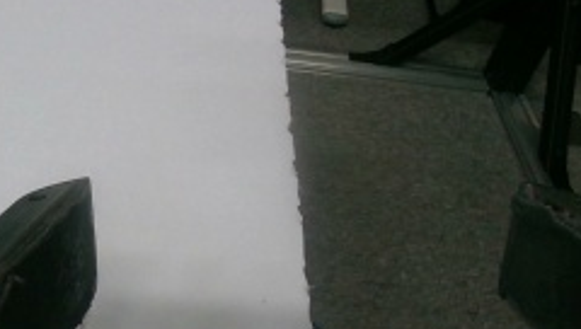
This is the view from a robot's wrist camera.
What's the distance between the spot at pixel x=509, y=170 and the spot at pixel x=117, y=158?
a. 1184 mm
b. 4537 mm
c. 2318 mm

a. 1184 mm

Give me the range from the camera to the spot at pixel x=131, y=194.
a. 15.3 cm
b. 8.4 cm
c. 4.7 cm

a. 15.3 cm

